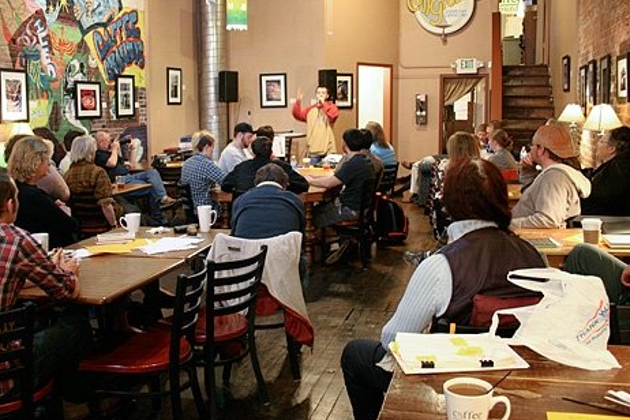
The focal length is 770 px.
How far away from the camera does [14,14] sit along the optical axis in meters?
7.93

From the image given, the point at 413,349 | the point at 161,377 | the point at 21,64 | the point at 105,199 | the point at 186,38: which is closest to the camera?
the point at 413,349

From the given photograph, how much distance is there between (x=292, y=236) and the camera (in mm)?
4130

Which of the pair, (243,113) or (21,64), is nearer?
(21,64)

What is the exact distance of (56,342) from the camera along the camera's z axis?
10.8 feet

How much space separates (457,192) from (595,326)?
30.0 inches

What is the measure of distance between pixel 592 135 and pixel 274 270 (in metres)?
6.26

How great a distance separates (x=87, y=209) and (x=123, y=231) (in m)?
1.86

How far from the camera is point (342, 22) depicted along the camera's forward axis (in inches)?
513

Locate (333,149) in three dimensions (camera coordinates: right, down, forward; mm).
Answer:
(295, -979, 12473)

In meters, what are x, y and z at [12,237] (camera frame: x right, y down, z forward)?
(-1.20, 0.11, 3.03)

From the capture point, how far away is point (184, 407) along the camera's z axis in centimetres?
408

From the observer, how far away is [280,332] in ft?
17.7

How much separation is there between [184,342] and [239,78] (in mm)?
9999

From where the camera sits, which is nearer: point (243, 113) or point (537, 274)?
point (537, 274)

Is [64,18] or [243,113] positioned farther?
[243,113]

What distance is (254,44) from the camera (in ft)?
42.9

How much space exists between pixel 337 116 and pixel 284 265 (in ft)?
28.0

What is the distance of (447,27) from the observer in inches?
557

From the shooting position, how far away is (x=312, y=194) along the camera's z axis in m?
7.14

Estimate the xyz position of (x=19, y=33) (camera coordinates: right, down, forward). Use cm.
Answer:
(-312, -187, 804)

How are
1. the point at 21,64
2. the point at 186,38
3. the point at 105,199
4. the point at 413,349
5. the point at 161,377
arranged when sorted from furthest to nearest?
the point at 186,38, the point at 21,64, the point at 105,199, the point at 161,377, the point at 413,349

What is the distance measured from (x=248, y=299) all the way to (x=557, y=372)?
6.69 feet
